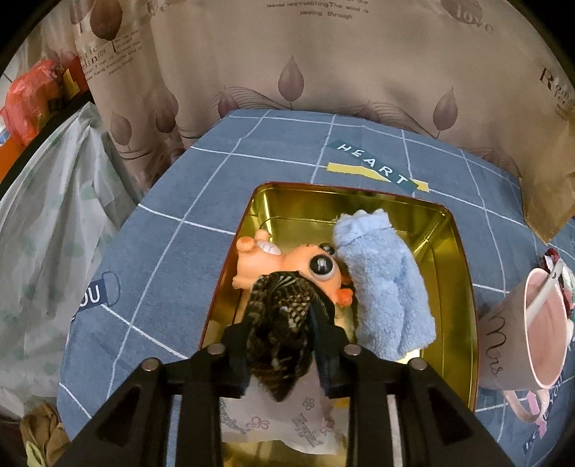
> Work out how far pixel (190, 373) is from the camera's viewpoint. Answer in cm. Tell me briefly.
The depth of pixel (190, 373) is 6.1cm.
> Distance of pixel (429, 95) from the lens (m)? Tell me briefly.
The depth of pixel (429, 95) is 0.247m.
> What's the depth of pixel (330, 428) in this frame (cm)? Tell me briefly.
Measured from the camera, pixel (330, 428) is 10.6cm away.
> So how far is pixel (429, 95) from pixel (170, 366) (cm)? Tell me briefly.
Measured in 3D, the distance from pixel (429, 95) to pixel (170, 366) is 46.2cm.
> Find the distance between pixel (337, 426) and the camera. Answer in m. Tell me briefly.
Relative to the camera, pixel (337, 426) sits at a depth of 0.106m.
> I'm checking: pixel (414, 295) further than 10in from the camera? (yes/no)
no
